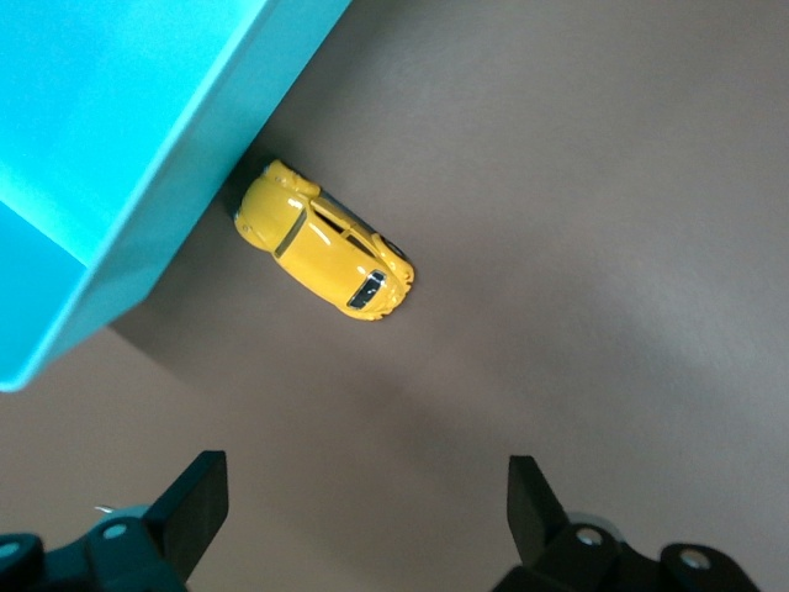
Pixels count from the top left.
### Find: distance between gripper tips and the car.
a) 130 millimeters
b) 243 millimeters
a) 130 millimeters

